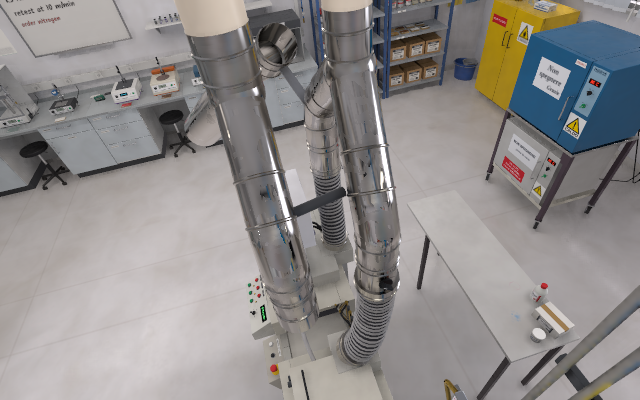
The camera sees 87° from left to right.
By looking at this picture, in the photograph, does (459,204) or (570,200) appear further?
(570,200)

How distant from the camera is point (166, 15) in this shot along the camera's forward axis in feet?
14.302

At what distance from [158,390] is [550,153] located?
3.786 metres

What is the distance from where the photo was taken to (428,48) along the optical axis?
17.040 feet

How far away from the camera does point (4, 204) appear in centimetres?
458.8

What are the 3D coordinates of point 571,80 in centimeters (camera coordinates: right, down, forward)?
(190.1, -90.3, 256.9)

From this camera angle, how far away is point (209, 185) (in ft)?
14.475

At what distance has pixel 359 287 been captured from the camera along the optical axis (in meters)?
1.179

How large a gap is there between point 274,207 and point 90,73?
4989 mm

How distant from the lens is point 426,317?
9.397ft

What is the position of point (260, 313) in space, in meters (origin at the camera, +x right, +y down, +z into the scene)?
(-0.363, 0.693, 2.076)

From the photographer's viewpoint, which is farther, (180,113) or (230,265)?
(180,113)

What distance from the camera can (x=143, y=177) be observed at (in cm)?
468.7

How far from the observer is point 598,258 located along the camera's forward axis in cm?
308.3

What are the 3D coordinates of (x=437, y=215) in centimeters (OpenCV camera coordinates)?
(89.0, 11.7, 257.5)

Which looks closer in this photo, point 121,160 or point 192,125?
point 192,125

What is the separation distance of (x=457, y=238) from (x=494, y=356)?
1.006 meters

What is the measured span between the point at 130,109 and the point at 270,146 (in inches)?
166.54

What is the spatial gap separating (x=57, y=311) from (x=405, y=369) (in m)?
3.280

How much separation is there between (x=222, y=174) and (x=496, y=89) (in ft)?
13.221

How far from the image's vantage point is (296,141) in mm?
4911

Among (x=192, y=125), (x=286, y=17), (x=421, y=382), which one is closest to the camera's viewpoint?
(x=192, y=125)

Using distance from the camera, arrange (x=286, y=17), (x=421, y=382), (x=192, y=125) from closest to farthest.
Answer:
(x=192, y=125), (x=421, y=382), (x=286, y=17)
